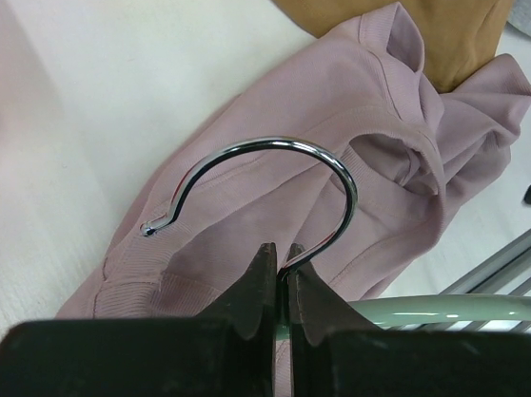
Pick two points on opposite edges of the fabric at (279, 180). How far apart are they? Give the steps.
Actual size: about 17.2 cm
Edge pixels: (218, 112), (380, 292)
Size in the image = sqrt((380 - 218)^2 + (292 - 112)^2) = 242 px
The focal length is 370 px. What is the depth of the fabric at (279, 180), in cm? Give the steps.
Distance from the camera = focal length * actual size / size in the image = 370 * 17.2 / 242 = 26.3 cm
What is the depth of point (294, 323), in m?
0.075
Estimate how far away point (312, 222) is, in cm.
25.6
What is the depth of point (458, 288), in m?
0.328
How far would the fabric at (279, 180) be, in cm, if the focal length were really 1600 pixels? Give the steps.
Distance from the camera = focal length * actual size / size in the image = 1600 * 17.2 / 242 = 113.7 cm
